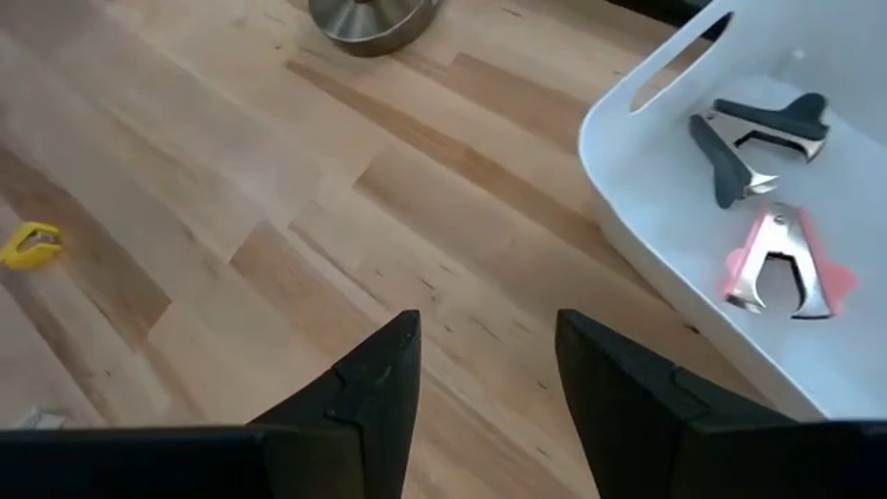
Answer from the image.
Could the gripper sweep through the whole right half of the photo and hit the part of the white bin at x=796, y=47?
=> yes
If someone crossed the black stapler remover at x=790, y=126 over to the gripper's opposite side, would it move left or right as seen by the camera?
=> left
